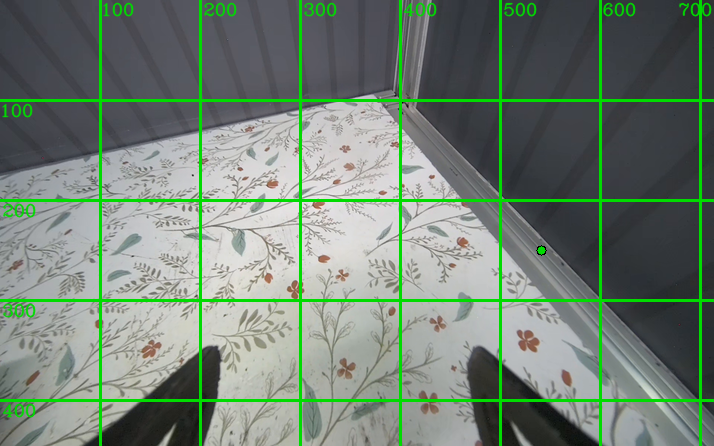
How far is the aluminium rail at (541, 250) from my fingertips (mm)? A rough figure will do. ~293 mm
